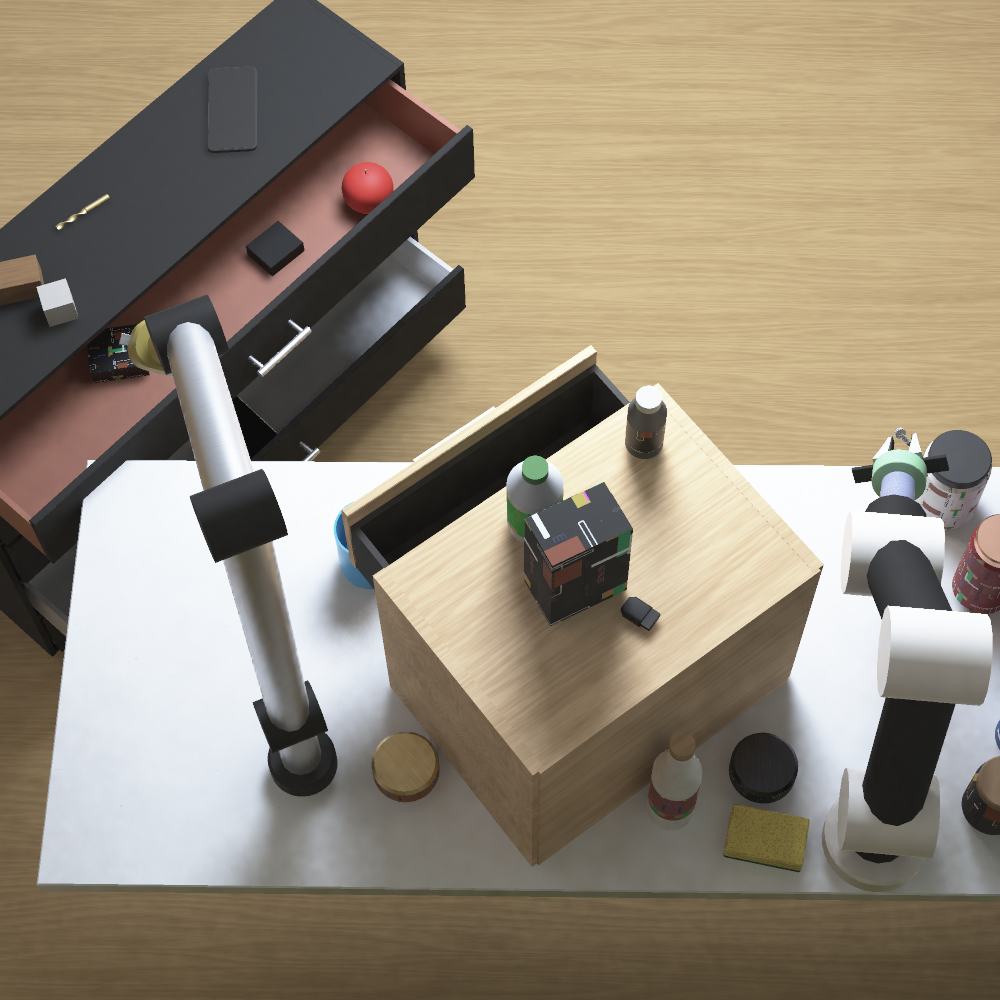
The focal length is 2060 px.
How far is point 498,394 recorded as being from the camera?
3608mm

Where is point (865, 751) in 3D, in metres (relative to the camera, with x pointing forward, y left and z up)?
(2.634, -0.467, -0.322)

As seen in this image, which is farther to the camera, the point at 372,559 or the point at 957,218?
the point at 957,218

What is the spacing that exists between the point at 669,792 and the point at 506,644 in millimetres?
300

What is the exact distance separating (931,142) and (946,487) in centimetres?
135.6

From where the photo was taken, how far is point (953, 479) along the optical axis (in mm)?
2661

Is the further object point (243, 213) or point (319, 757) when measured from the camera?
point (243, 213)

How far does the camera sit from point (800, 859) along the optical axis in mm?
2543

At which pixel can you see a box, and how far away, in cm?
(577, 553), 220.8 cm

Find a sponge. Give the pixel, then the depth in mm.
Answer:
(766, 838), 2556 mm

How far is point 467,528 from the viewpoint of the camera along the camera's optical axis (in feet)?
7.881

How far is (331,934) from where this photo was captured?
3.177 m

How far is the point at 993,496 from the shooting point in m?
2.797

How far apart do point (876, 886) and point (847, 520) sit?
45.6cm

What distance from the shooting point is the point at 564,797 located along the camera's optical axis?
2.405m

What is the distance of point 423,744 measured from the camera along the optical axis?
2.607 metres

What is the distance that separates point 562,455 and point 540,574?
22.0cm

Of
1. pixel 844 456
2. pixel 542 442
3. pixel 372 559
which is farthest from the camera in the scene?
pixel 844 456

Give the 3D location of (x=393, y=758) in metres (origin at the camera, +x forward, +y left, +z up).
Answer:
(2.599, 0.134, -0.326)
